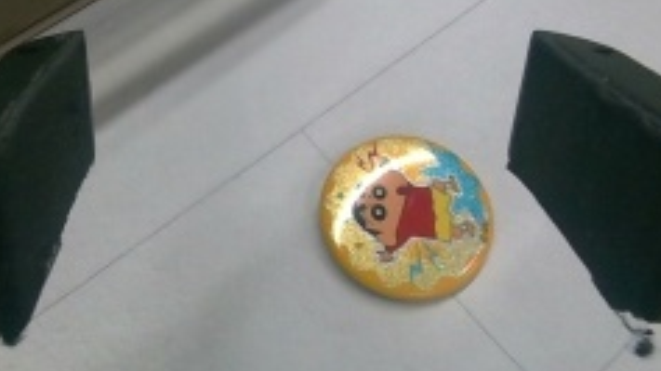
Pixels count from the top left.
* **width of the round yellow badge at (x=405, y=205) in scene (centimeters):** 4
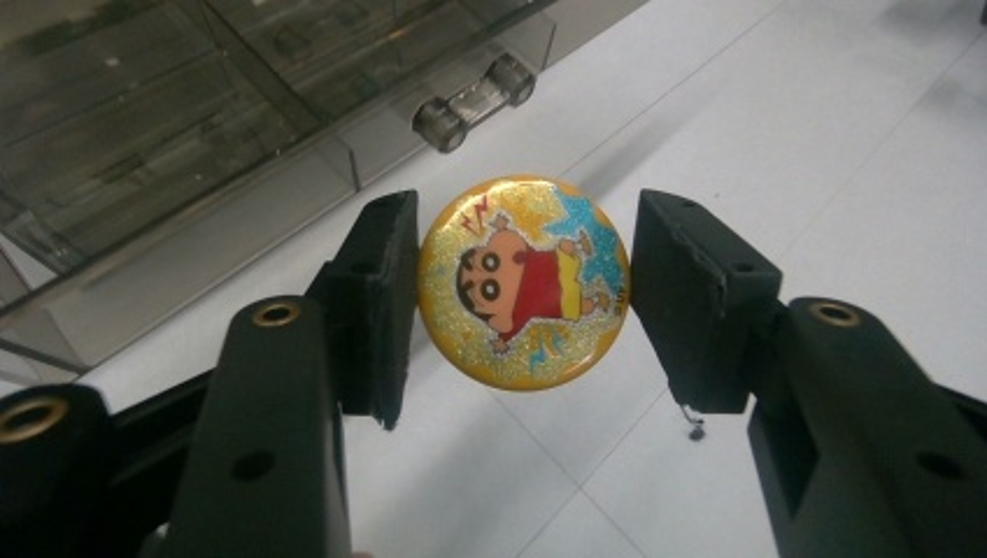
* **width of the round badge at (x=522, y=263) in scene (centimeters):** 4
